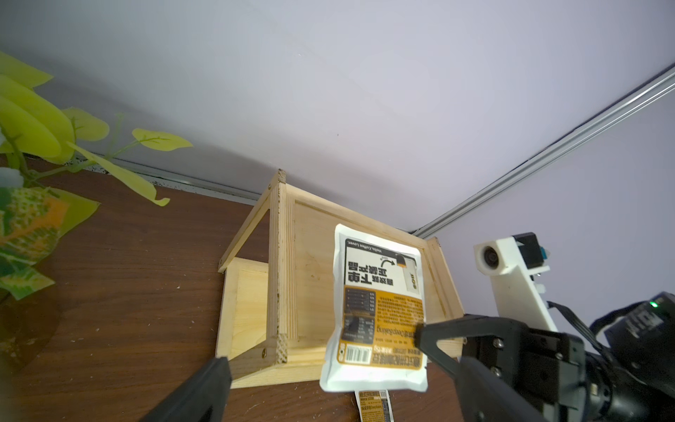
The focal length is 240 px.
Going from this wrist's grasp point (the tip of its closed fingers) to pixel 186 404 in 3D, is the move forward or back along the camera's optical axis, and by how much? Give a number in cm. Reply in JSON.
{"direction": "back", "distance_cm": 2.8}

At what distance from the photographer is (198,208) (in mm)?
420

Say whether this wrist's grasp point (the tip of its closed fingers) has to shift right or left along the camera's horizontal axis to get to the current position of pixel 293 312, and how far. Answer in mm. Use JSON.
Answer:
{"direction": "left", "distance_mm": 37}

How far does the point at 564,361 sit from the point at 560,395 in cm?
2.1

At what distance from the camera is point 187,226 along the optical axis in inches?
15.51

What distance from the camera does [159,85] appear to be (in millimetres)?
329

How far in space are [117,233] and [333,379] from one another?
1.187 ft

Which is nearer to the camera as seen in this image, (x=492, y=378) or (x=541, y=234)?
(x=492, y=378)

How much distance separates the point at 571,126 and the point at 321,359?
0.73 metres

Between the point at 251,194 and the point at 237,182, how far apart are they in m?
0.04

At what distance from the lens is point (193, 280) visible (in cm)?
36.3

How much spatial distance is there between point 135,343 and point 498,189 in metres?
0.84

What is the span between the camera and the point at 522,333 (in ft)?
0.63

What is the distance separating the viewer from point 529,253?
21.7 centimetres

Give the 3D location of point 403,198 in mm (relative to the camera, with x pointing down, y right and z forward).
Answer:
(-63, 185, 659)

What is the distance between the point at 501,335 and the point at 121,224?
478 mm

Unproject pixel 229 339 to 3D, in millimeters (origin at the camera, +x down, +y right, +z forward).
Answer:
(156, -153, 337)

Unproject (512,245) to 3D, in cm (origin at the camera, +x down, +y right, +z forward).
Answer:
(1.9, 16.1, 21.7)

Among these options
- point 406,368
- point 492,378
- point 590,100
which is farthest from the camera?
point 590,100

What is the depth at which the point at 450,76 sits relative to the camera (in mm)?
386

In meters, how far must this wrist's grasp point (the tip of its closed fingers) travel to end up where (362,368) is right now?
0.10

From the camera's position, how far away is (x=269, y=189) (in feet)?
0.85

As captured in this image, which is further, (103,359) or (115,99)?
(115,99)

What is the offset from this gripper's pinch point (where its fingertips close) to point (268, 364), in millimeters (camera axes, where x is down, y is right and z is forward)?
(45, -50, 76)

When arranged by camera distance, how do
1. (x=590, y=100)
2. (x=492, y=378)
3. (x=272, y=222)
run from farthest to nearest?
(x=590, y=100), (x=272, y=222), (x=492, y=378)

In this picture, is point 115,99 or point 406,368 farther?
point 115,99

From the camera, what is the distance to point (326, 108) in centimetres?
39.3
